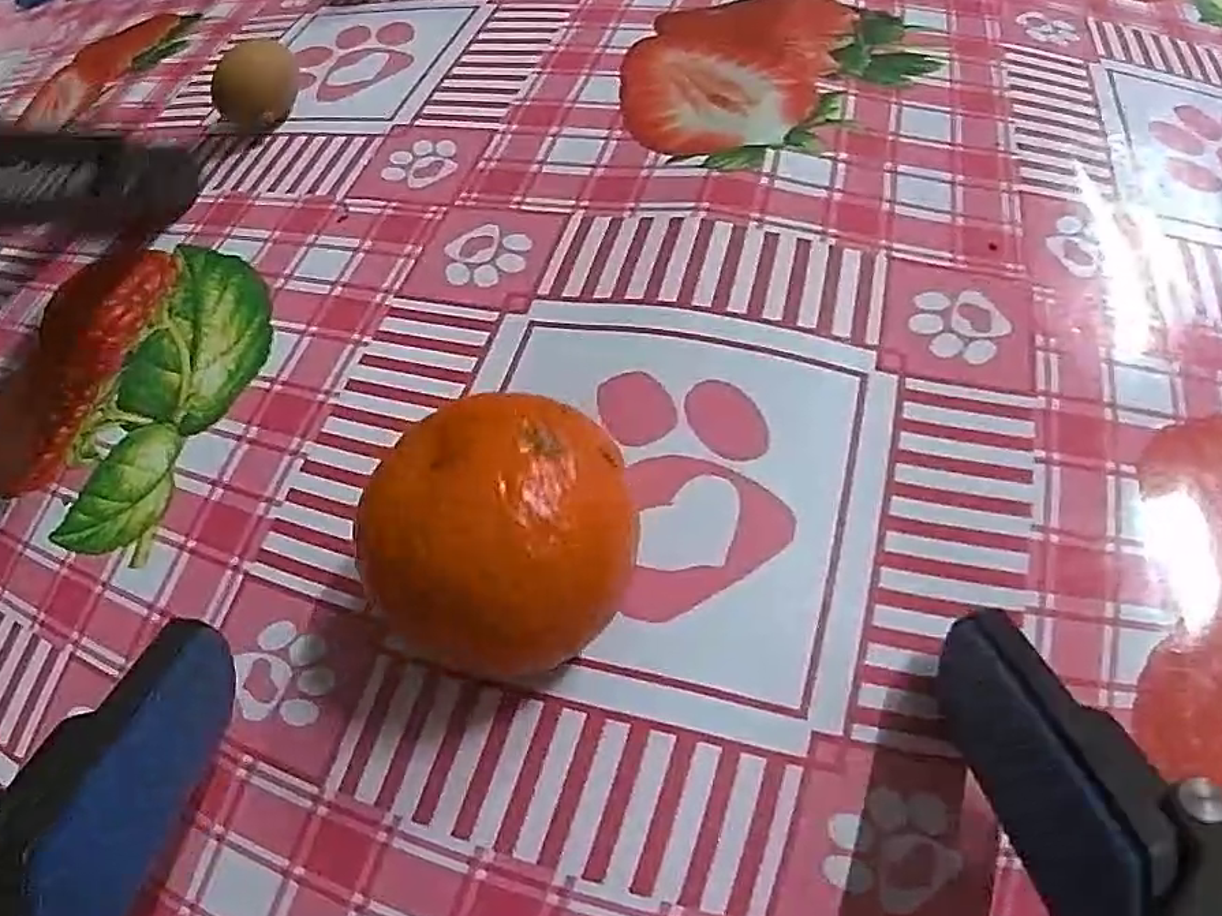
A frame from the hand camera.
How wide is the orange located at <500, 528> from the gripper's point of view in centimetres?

3.6 cm

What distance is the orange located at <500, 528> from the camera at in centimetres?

9.8 cm

